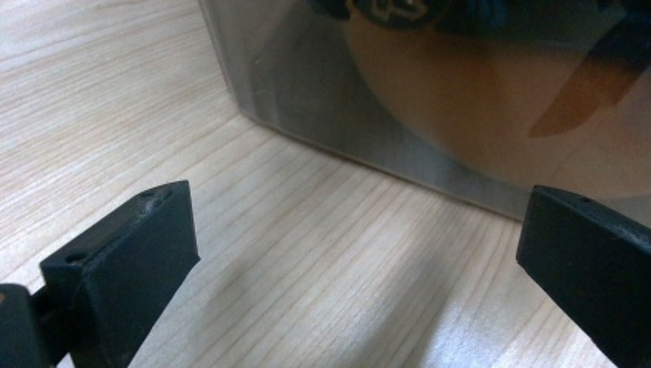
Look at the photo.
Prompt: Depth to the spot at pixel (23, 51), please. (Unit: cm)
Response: 14.8

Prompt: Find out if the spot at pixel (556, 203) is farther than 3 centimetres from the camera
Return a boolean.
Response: True

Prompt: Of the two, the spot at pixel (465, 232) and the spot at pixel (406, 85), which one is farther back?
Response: spot at pixel (465, 232)

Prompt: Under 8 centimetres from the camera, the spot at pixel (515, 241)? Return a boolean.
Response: False

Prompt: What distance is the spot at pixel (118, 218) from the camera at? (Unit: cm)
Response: 6.6

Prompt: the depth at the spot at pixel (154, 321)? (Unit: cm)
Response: 7.1

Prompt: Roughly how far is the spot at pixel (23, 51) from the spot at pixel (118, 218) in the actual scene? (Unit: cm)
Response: 14.0

